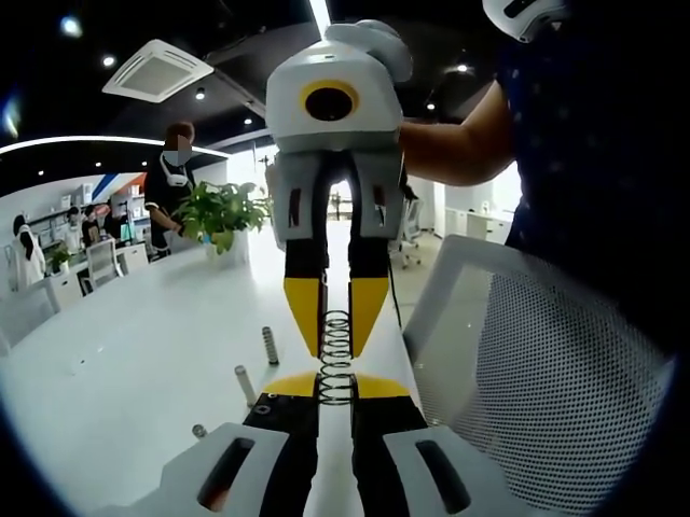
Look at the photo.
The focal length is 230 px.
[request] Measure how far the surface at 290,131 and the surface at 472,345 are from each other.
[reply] 0.262 m.
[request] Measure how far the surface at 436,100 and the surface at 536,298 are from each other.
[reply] 4.946 m.
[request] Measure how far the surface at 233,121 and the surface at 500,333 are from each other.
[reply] 5.216 m.
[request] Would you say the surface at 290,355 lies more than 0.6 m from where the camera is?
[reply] No.
